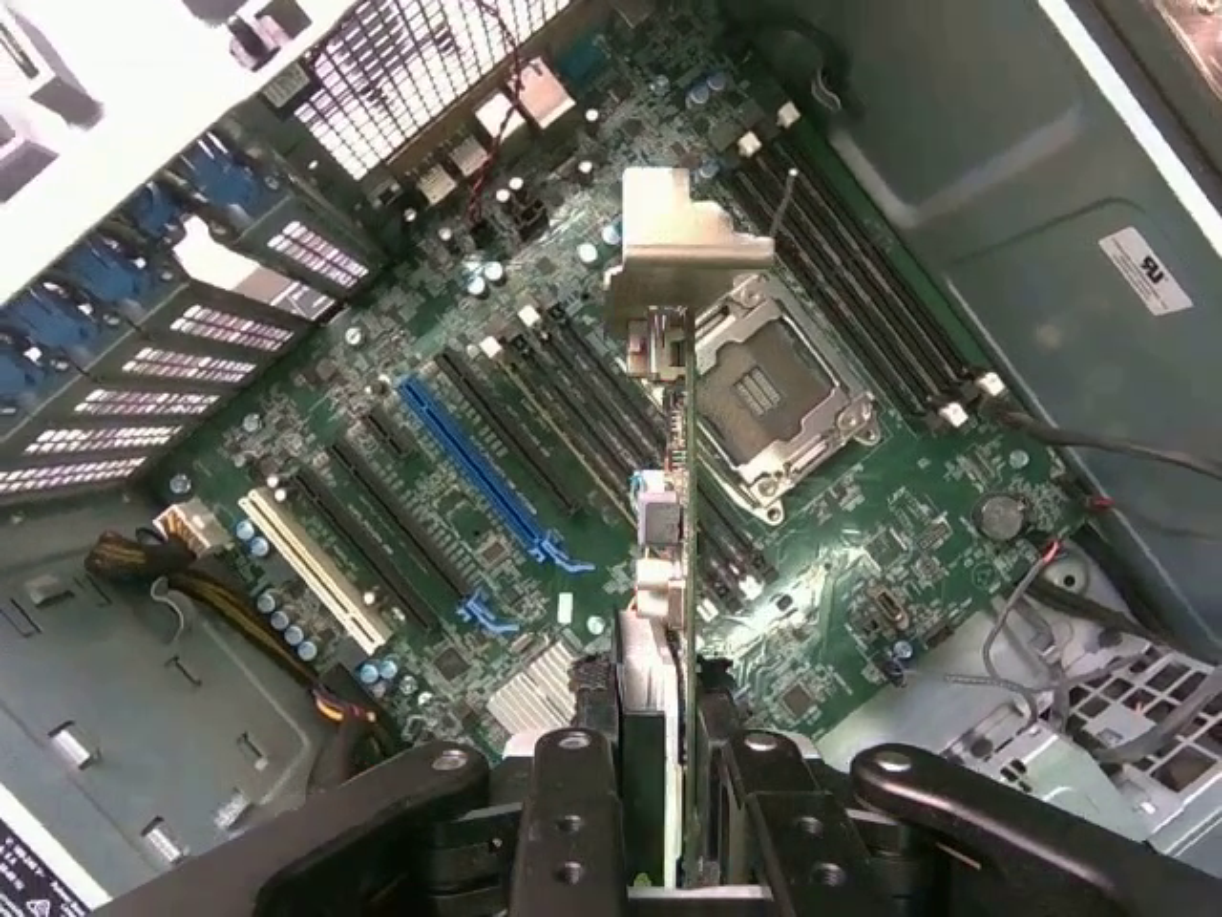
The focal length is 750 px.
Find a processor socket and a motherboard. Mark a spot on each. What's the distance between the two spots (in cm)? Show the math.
Processor socket: at (783, 402), depth: about 33.0 cm
Motherboard: at (422, 482), depth: about 33.0 cm
Offset in the image plane: about 16.2 cm
Depth offset = 33.0 - 33.0 = 0.0 cm
Distance = sqrt(offset in the image plane^2 + depth offset^2) = sqrt(16.2^2 + 0.0^2) = 16.2 cm
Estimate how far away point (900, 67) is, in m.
0.260
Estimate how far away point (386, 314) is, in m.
0.325
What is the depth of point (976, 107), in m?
0.241
